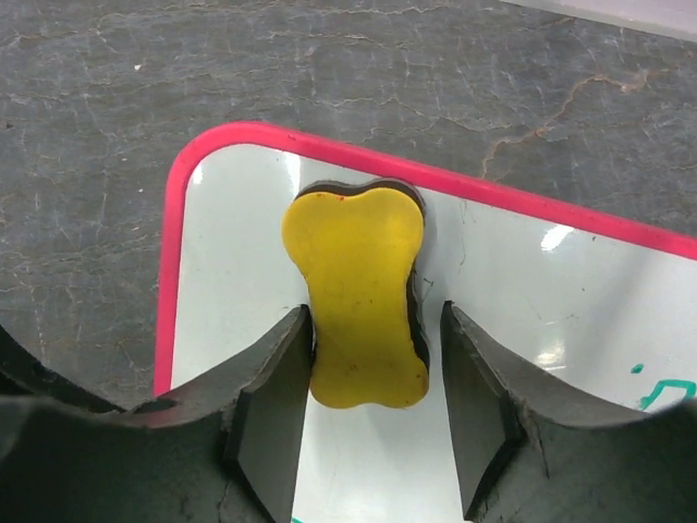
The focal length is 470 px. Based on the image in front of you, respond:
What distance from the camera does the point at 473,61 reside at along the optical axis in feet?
1.250

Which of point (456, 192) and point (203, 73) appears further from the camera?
point (203, 73)

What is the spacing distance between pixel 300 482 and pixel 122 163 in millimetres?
255

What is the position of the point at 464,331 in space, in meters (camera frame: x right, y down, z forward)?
(0.029, 0.017, 0.115)

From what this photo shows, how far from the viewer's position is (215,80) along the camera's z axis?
1.176 feet

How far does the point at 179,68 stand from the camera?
0.358m

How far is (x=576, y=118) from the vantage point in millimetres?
377

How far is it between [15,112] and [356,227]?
328mm

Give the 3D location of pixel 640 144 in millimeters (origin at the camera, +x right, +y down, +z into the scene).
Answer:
(245, -98, 376)

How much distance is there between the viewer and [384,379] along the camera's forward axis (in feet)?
0.457

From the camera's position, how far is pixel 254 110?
1.165 feet

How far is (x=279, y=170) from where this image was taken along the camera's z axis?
0.473ft

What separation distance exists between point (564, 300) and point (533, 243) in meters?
0.023

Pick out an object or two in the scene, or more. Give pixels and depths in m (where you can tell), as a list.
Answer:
- yellow bone-shaped eraser (358,282): 0.132 m
- board (576,304)

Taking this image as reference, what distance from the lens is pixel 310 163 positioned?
5.58 inches

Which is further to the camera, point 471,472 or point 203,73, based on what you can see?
point 203,73

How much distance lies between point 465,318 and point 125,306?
0.258 m

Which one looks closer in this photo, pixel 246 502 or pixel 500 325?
pixel 246 502
